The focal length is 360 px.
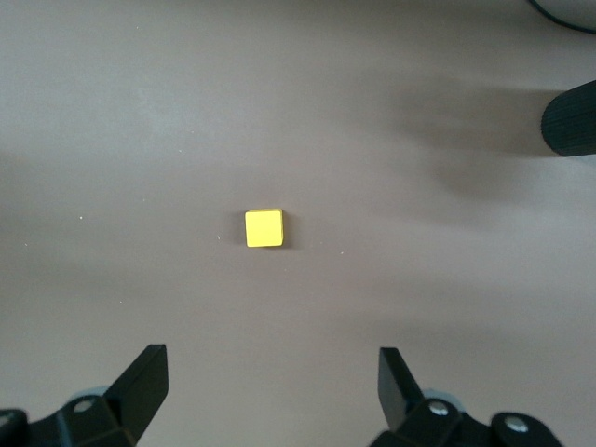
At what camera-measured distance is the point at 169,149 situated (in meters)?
0.55

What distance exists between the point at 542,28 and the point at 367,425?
25.92 inches

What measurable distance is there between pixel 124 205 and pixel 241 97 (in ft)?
0.81

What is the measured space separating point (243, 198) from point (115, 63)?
0.28m

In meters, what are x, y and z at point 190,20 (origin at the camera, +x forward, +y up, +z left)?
(0.523, 0.300, 0.161)

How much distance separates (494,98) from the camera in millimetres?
523

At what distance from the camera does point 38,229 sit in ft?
1.86

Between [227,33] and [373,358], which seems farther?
[373,358]

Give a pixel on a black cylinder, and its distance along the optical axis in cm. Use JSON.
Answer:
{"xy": [569, 116], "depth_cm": 45.3}

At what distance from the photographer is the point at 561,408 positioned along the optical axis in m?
0.57

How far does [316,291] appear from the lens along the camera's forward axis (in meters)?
0.56

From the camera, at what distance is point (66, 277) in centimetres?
57.5

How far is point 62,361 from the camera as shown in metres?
0.59

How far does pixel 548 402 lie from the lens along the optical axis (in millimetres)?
574

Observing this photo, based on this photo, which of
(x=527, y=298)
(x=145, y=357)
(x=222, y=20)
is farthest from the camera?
(x=527, y=298)

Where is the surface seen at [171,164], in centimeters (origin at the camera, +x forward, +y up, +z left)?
(54.9, 9.2, 19.6)

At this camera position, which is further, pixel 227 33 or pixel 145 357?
pixel 227 33

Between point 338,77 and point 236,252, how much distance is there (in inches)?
11.99
